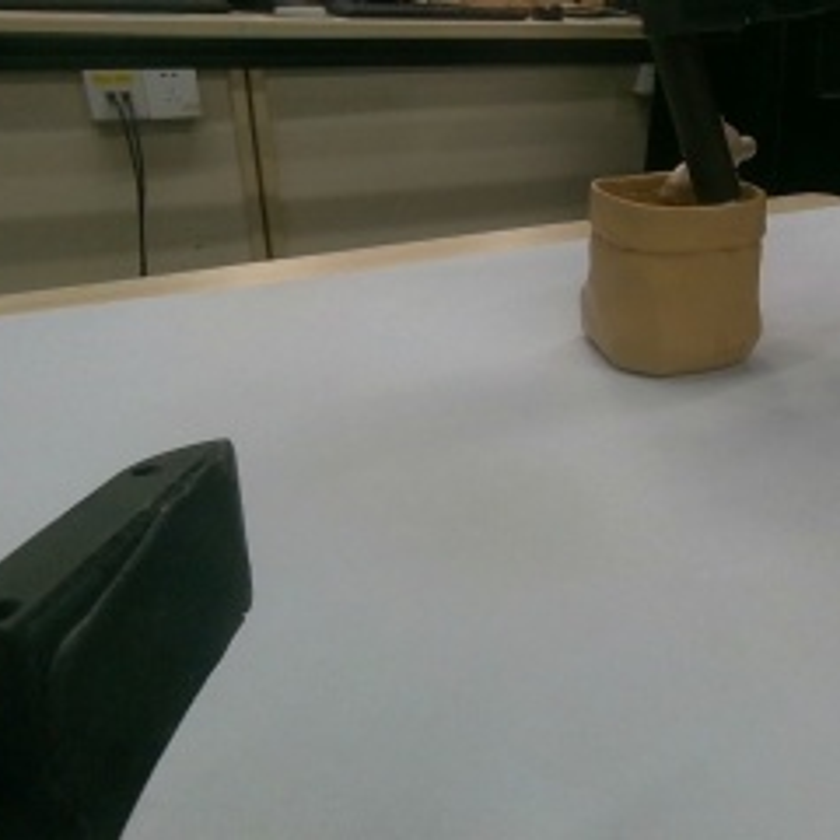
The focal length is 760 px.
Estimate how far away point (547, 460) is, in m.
0.284
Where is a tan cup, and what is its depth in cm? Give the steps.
Location: (673, 323)
Edges: (590, 272), (758, 278)
Size in the image = √((758 - 590)² + (278 - 272)²) = 168 px
Physical size ≈ 7.5 cm
Depth = focal length × physical size / size in the image = 760 × 7.5 / 168 = 33.9 cm
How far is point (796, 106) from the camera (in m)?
1.198
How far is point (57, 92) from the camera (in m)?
1.208
